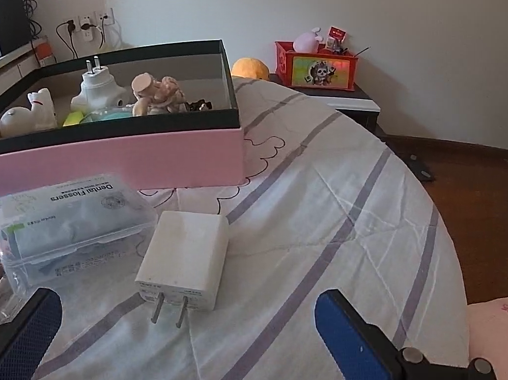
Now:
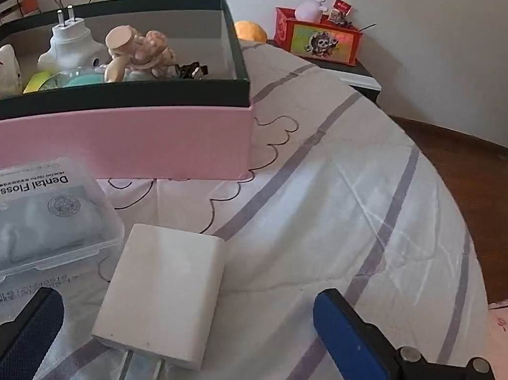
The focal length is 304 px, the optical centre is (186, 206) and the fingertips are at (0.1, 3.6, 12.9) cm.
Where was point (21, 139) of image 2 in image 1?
[63, 161]
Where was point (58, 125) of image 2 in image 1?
[94, 149]
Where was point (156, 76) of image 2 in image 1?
[170, 112]
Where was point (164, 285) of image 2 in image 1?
[186, 245]
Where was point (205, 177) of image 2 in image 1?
[213, 185]
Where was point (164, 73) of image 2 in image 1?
[177, 110]
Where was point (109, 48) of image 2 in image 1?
[134, 91]
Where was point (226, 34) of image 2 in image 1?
[224, 74]
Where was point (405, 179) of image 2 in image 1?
[374, 174]
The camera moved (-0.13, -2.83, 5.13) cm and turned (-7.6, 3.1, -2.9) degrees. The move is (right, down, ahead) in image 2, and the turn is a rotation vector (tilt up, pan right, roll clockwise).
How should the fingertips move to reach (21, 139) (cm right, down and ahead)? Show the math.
Same point in image 1: (63, 161)
Lens distortion: too large to triangulate
Depth by eye ≈ 14.8 cm
Right of the camera ≈ -9.2 cm
Down from the camera ≈ -3.7 cm
Offset = (right, down, depth) − fingertips = (-9.2, -3.7, 14.8) − (0.1, 3.6, 12.9) = (-9.3, -7.3, 1.9) cm
Between the fingers? no
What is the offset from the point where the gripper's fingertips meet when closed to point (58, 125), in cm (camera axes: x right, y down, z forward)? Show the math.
Same point in image 1: (94, 149)
Lens distortion: too large to triangulate
Depth by eye ≈ 14.1 cm
Right of the camera ≈ -6.5 cm
Down from the camera ≈ -4.1 cm
Offset = (right, down, depth) − fingertips = (-6.5, -4.1, 14.1) − (0.1, 3.6, 12.9) = (-6.6, -7.7, 1.2) cm
Between the fingers? no
